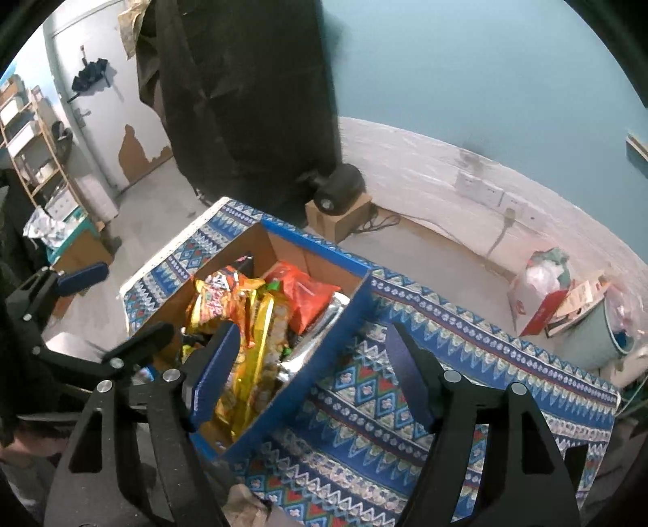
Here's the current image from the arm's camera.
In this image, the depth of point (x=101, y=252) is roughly 1097mm.
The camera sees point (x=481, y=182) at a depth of 645mm.
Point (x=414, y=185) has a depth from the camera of 858mm.
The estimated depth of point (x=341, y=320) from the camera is 291mm.
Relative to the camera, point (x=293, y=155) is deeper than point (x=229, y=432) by 549mm.
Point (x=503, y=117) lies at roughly 453mm from the camera.
